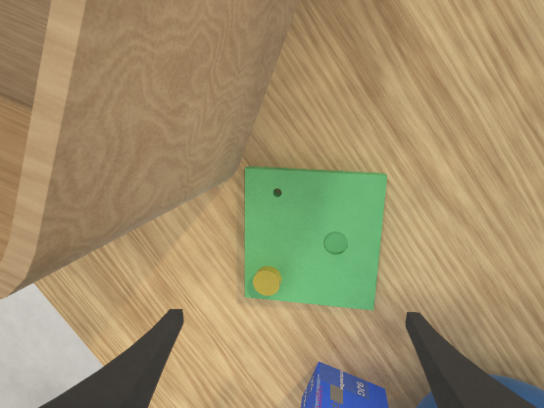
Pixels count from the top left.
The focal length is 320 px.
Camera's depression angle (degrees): 72
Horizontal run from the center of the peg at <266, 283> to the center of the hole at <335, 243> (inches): 2.3
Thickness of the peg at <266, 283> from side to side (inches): 0.8
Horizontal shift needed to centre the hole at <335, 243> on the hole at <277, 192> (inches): 2.2
